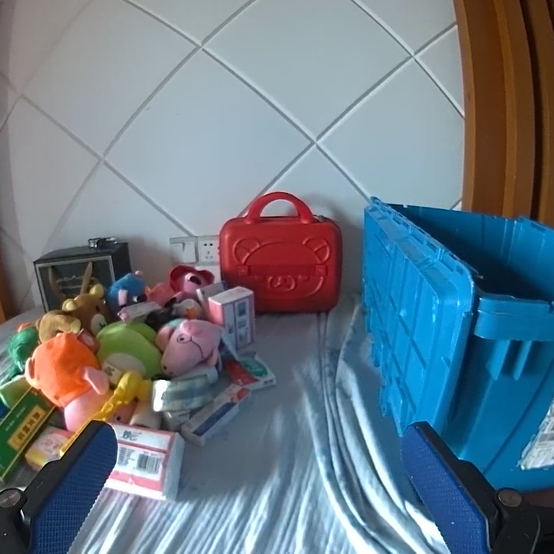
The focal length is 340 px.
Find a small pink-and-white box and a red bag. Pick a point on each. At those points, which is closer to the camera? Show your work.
Small pink-and-white box: at (230, 310), depth: about 68.6 cm
Red bag: at (286, 260), depth: about 79.7 cm
Depths: 68.6 < 79.7
Closer: small pink-and-white box
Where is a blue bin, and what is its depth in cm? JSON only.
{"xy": [516, 338], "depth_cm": 20.6}
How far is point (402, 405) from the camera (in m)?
0.334
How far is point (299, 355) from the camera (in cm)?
69.1
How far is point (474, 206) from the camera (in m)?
0.770
